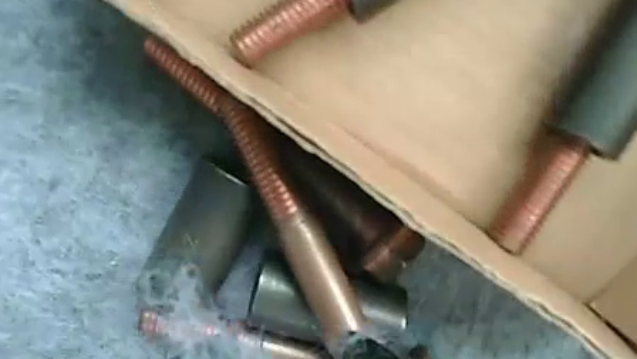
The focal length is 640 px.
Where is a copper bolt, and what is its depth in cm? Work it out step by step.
Pixel: (522, 215)
Opposite edges: (502, 245), (575, 140)
Span in the image = √((575 − 502)² + (245 − 140)²) = 128 px
Real span ≈ 2.7 cm
Distance = focal length × real span / span in the image = 640 × 2.7 / 128 = 13.5 cm
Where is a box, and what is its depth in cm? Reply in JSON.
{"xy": [424, 99], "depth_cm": 14.4}
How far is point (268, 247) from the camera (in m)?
0.15
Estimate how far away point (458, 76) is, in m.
0.14
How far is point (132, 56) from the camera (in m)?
0.14
